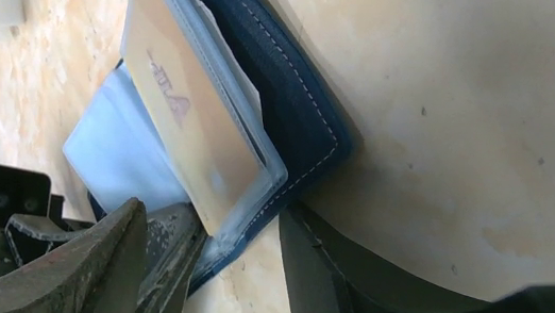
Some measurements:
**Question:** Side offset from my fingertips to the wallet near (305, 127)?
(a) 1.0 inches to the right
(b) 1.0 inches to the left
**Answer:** a

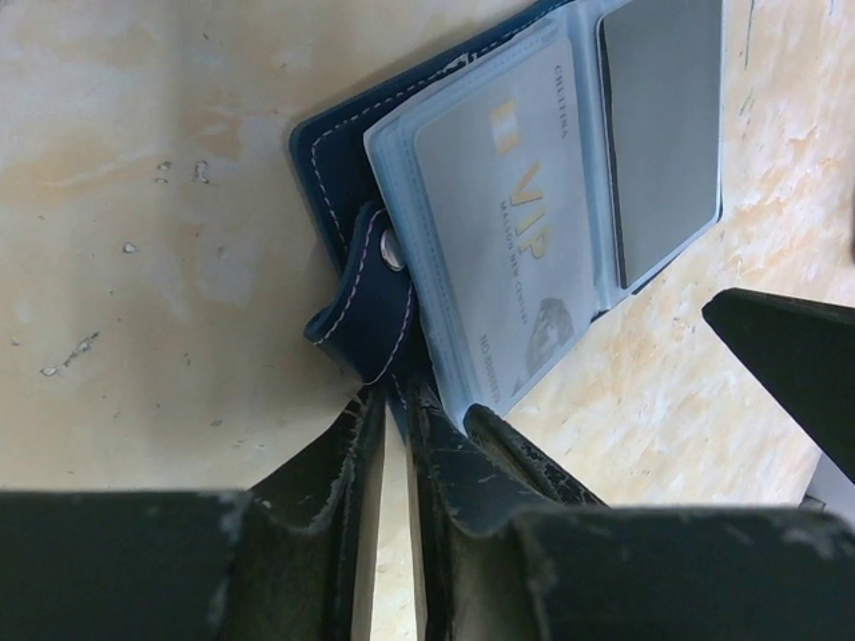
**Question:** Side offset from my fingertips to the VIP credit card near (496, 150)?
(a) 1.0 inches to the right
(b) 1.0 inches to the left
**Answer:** a

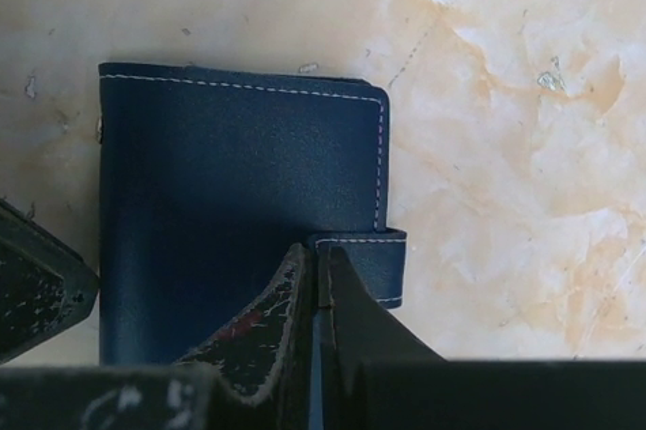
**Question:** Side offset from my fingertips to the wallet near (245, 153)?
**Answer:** 0.7 inches to the left

